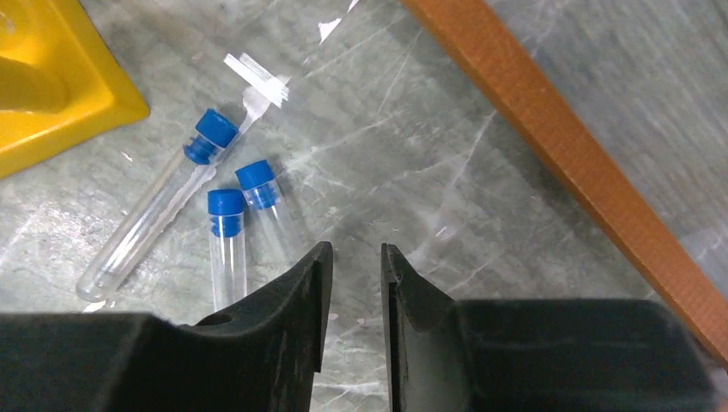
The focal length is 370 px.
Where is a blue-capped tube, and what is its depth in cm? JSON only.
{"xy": [188, 171], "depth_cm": 14.2}
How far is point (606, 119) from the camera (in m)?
0.17
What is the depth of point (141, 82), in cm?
13.4
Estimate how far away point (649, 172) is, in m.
0.18
